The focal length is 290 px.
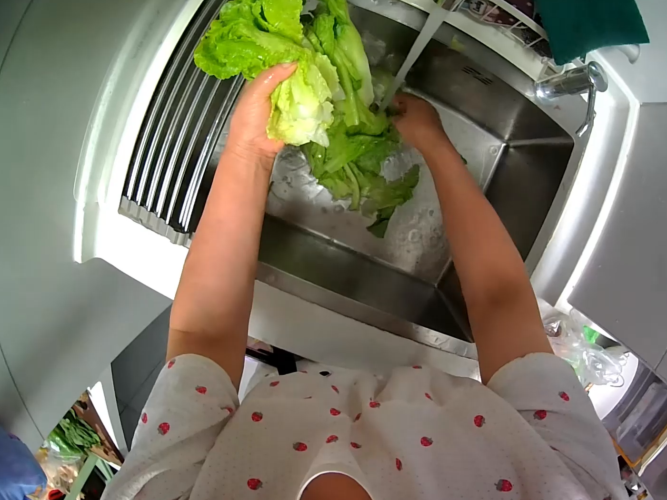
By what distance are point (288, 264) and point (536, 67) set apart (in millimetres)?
546

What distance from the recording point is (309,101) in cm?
21.8

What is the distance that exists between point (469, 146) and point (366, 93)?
318 mm

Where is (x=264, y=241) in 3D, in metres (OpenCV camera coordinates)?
(-0.137, -0.016, 0.573)

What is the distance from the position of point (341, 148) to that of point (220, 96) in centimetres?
23.6

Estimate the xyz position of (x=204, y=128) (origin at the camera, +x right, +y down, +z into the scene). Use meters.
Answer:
(-0.156, -0.144, 0.305)

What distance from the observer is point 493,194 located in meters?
0.535

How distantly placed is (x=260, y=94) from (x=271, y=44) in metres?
0.057

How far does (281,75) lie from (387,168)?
33.5 cm

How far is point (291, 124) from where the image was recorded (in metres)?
0.262

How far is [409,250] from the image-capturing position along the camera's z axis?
1.814 ft

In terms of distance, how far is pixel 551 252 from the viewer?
337mm

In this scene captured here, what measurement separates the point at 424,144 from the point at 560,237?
0.790 ft

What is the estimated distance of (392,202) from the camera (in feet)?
1.722

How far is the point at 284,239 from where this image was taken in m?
0.568

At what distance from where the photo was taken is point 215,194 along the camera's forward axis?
0.862ft

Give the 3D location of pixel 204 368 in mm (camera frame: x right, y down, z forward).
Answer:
(-108, 97, 211)

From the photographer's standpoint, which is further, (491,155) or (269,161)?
(491,155)

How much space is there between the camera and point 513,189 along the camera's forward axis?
20.08 inches
